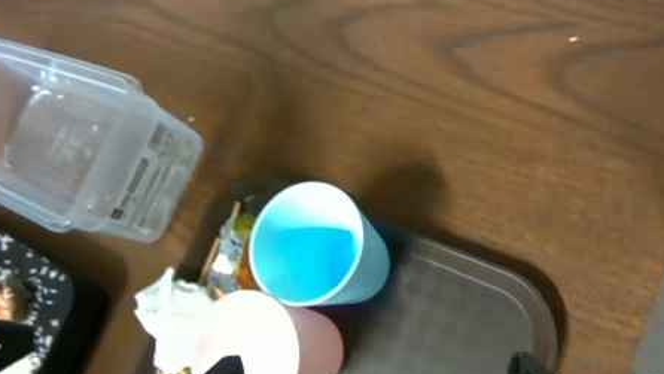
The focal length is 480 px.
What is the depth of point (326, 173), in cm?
40.5
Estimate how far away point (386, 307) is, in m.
0.352
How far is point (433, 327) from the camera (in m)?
0.337
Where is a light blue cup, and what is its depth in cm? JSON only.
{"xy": [317, 248], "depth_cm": 35.2}
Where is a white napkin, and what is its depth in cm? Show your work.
Location: (174, 301)
Edges: (154, 361), (179, 280)
Span in pixels = √((179 − 154)² + (361 − 280)²) = 85 px
Real span ≈ 6.5 cm
Distance = focal length × real span / span in pixels = 480 × 6.5 / 85 = 36.7 cm
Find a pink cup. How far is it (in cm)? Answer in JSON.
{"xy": [285, 340], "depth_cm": 27.8}
